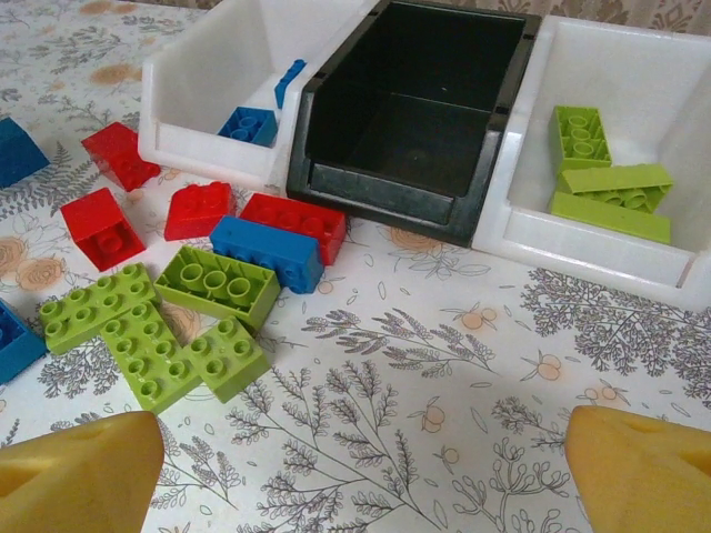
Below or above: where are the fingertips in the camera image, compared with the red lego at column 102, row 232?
below
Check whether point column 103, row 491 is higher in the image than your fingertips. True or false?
false
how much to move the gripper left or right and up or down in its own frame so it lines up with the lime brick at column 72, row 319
16.7 cm to the left, 6.2 cm down
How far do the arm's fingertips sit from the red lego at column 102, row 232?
roughly 24.7 cm
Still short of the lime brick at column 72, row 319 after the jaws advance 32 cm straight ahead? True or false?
false
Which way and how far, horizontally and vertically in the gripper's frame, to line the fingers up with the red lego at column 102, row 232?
16.1 cm to the left, 2.4 cm down
